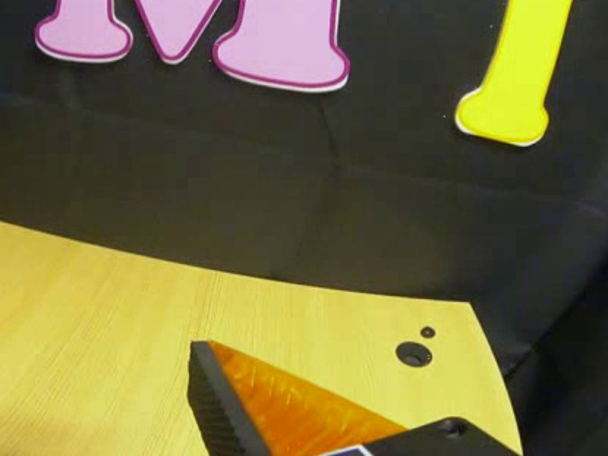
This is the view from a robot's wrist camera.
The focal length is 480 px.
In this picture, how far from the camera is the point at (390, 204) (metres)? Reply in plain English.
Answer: About 0.616 meters from the camera.
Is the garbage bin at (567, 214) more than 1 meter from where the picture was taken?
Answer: This photo doesn't show any garbage bin.
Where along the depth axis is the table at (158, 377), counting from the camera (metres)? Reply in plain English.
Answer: Somewhere near 0.475 meters.
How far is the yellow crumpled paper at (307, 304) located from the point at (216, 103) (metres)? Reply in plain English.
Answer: I can't spot any yellow crumpled paper.
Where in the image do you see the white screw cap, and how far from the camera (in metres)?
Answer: I can't spot any white screw cap.
